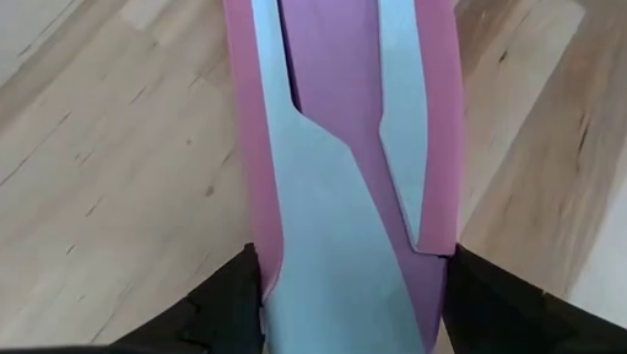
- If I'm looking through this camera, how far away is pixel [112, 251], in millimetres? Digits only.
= 109
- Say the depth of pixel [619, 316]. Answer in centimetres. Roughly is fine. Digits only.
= 13
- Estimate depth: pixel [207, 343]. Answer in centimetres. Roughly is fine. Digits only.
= 6
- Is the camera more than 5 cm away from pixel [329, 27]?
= Yes
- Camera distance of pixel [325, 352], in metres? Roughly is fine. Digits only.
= 0.09
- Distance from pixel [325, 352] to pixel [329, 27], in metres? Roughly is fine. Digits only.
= 0.07
